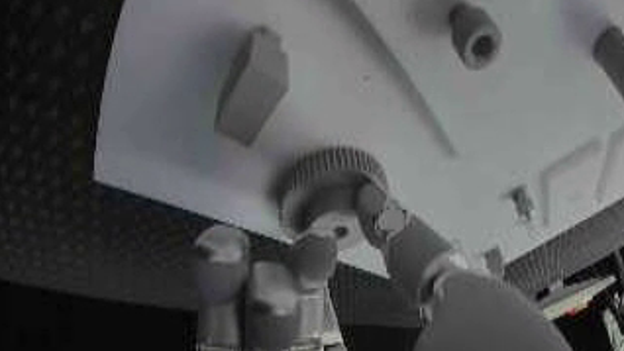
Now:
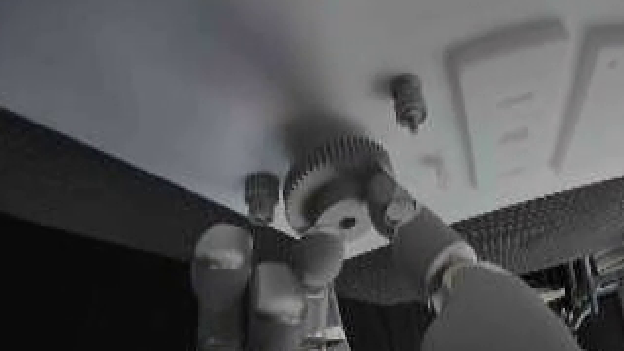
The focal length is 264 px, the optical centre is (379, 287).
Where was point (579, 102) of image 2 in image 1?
[610, 162]
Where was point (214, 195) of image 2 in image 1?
[380, 266]
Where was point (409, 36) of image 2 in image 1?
[525, 165]
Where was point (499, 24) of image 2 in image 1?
[568, 147]
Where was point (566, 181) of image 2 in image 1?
[605, 202]
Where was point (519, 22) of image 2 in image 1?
[578, 143]
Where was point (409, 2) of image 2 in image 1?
[529, 152]
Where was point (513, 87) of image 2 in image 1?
[574, 171]
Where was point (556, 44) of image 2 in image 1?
[596, 146]
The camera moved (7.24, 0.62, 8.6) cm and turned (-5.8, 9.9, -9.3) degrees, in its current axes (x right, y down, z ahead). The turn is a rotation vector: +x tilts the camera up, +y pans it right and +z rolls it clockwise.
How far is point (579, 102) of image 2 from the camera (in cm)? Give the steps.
Same point in image 1: (610, 162)
Lens distortion: too large to triangulate
Depth by eye ~ 10.5 cm
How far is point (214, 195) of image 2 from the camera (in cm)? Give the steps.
Same point in image 1: (380, 266)
Lens distortion: too large to triangulate
Depth by eye ~ 14.9 cm
